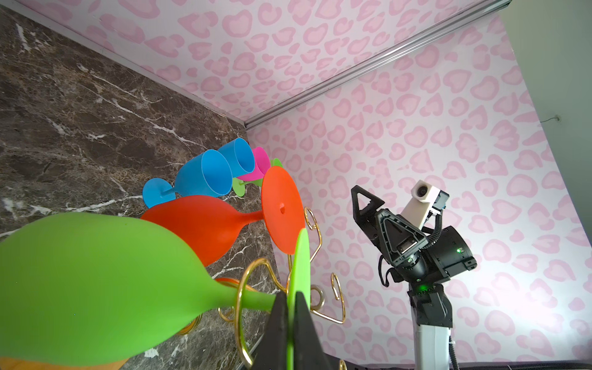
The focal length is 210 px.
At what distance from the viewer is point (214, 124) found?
0.70 metres

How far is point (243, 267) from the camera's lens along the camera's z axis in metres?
0.64

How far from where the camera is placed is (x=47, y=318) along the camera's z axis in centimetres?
8.5

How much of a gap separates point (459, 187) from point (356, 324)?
23.41 inches

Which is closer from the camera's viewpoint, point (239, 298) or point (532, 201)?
point (239, 298)

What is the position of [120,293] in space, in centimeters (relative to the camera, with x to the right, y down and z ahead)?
(-7.8, 4.7, 9.6)

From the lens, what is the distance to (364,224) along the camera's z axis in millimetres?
417

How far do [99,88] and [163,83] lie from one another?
0.603 feet

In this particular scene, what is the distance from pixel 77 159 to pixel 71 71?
0.16 metres

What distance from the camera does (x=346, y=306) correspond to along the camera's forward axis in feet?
2.67

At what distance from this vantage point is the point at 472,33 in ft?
2.19

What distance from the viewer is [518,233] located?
2.088ft

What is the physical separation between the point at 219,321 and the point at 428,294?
0.46 m

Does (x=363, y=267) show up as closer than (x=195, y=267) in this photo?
No

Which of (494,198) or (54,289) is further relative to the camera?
(494,198)

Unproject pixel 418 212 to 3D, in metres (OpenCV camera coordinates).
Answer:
(0.227, 0.046, 0.360)

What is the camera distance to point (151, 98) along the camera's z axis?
1.646 feet
